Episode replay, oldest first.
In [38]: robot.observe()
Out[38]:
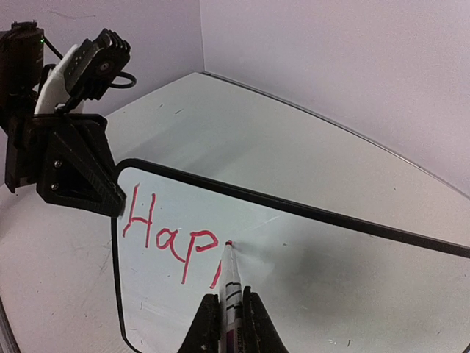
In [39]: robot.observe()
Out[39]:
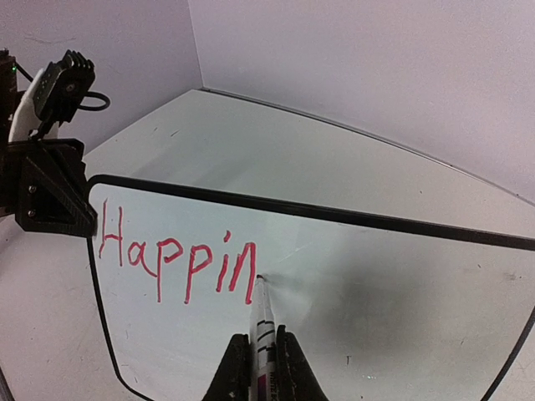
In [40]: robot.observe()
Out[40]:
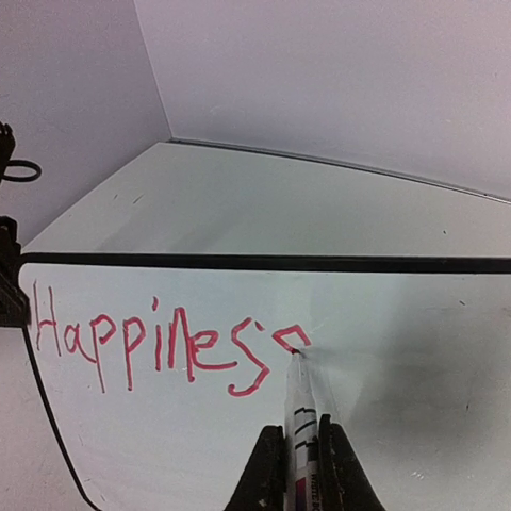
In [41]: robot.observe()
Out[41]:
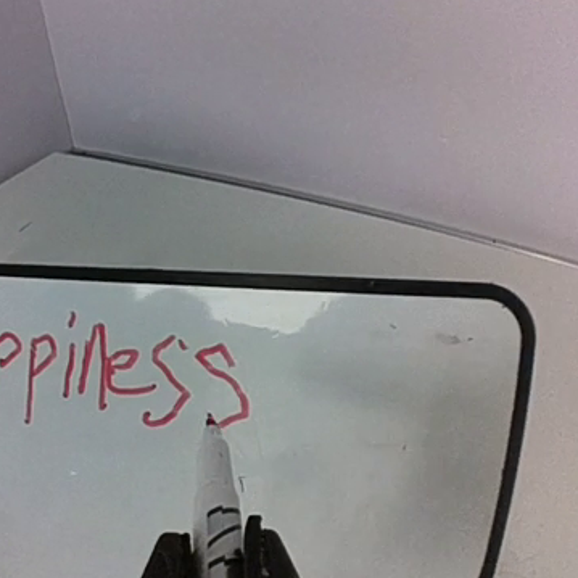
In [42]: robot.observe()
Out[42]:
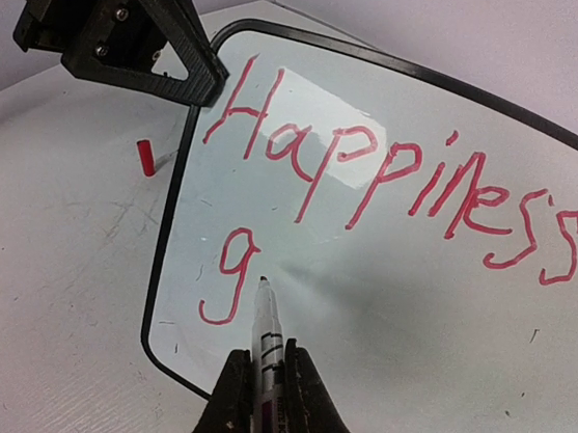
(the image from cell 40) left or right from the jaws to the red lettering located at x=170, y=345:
left
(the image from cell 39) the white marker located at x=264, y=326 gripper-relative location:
0.1 centimetres to the left / 0.1 centimetres up / 0.8 centimetres forward
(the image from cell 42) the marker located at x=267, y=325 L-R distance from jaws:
0.2 centimetres to the left
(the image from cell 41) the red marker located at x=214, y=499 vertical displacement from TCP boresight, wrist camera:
0.2 centimetres up
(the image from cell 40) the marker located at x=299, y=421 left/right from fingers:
0.2 centimetres to the left
